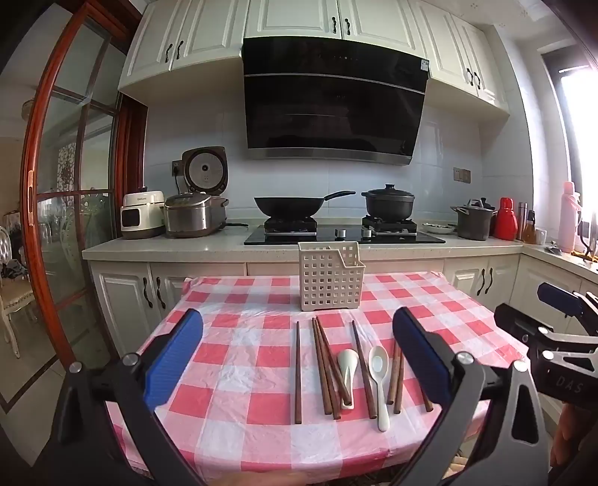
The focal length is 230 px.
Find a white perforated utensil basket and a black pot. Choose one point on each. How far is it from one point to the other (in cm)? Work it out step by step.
White perforated utensil basket: pixel (331, 268), depth ≈ 50.8 cm
Black pot: pixel (391, 205), depth ≈ 93.8 cm
Difference across the image ≈ 40.4 cm
Depth difference = 93.8 - 50.8 = 43.0 cm
Total distance = sqrt(difference across the image^2 + depth difference^2) = sqrt(40.4^2 + 43.0^2) = 59.0 cm
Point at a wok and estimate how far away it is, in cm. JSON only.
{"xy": [281, 208], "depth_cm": 92.9}
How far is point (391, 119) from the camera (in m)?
1.009
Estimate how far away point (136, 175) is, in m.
1.157
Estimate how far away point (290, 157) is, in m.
1.207
